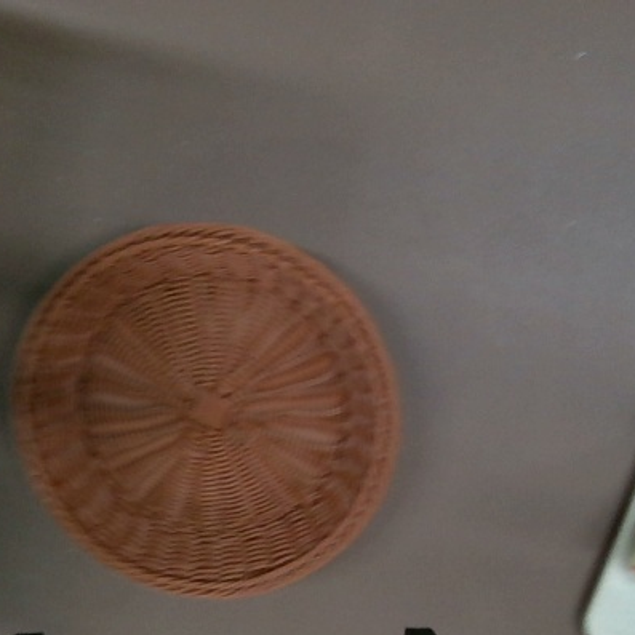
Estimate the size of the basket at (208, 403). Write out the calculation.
True size ≈ 29.5 cm
Edge pixels: (70, 271), (345, 546)
Size in pixels = √((345 − 70)² + (546 − 271)²) = 389 px
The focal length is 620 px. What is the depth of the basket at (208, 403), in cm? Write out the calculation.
Depth = focal length × true size ÷ size in pixels = 620 × 29.5 ÷ 389 = 47.0 cm
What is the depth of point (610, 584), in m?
0.548
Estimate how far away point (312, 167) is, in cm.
48.0
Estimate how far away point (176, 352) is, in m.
0.502
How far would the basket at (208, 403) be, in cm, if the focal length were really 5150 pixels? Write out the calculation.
Depth = focal length × true size ÷ size in pixels = 5150 × 29.5 ÷ 389 = 390.6 cm
